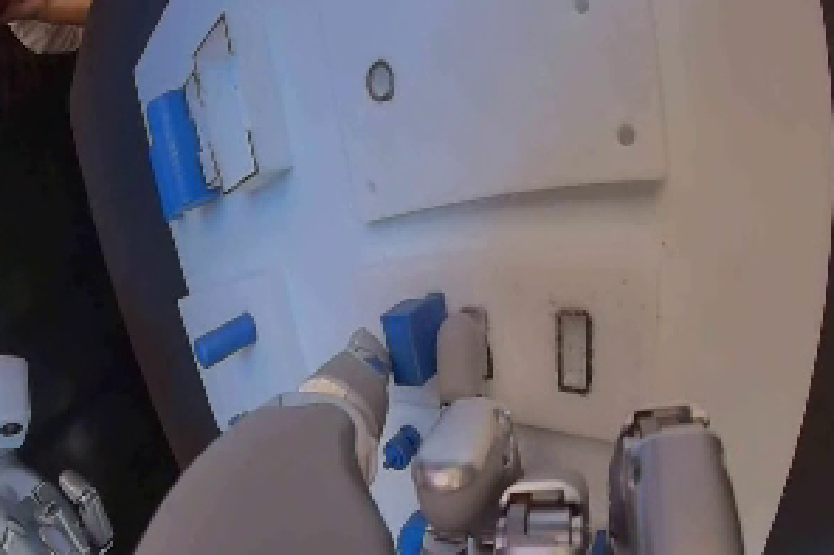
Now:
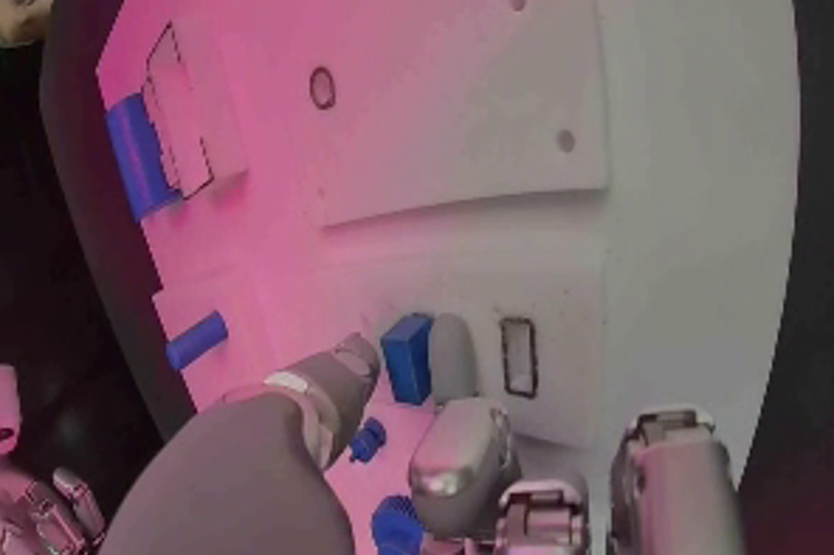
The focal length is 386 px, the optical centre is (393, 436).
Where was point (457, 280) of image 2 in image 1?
[513, 273]
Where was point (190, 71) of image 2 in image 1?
[240, 62]
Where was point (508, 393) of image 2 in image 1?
[560, 389]
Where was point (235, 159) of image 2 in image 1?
[280, 155]
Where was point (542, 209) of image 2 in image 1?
[599, 203]
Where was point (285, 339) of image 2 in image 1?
[318, 340]
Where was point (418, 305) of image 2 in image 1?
[469, 300]
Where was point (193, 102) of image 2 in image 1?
[241, 93]
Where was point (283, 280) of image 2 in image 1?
[322, 279]
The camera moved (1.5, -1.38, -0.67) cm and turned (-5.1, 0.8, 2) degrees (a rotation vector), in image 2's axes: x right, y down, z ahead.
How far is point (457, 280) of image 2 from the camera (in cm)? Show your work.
Same point in image 1: (513, 273)
Lens distortion: too large to triangulate
Estimated depth ≈ 12.3 cm
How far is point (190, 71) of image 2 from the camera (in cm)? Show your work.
Same point in image 1: (240, 62)
Lens distortion: too large to triangulate
Estimated depth ≈ 12.7 cm
